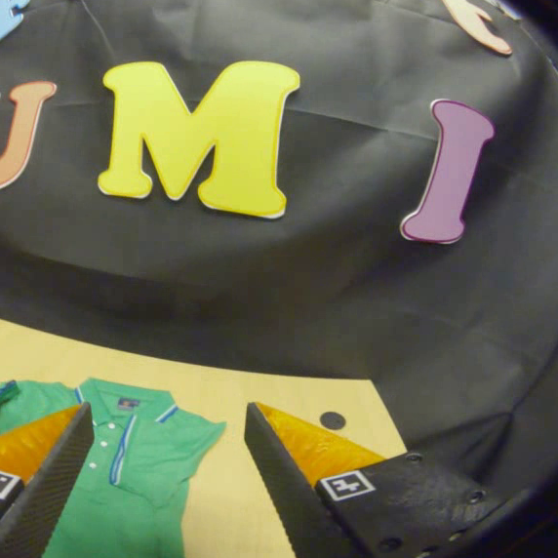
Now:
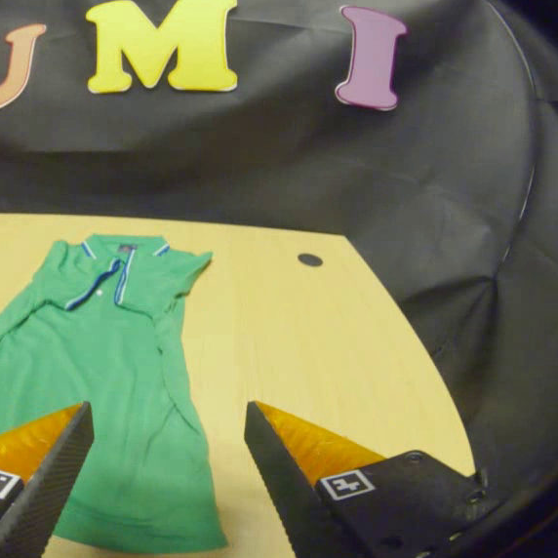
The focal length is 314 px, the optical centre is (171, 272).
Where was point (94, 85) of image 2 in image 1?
[105, 183]
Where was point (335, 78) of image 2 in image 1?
[404, 206]
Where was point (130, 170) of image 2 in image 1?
[140, 297]
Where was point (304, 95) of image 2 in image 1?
[365, 229]
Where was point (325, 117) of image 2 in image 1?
[379, 252]
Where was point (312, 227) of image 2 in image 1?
[338, 372]
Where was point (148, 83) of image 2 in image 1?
[173, 193]
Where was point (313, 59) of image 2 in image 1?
[384, 177]
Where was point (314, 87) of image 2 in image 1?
[377, 217]
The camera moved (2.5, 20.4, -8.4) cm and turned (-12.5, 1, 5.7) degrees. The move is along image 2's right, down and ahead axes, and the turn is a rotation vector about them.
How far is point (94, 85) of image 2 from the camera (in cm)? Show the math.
Same point in image 1: (105, 183)
Lens distortion: too large to triangulate
Depth ≈ 59.2 cm
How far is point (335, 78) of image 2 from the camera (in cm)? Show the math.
Same point in image 1: (404, 206)
Lens distortion: too large to triangulate
Depth ≈ 46.1 cm
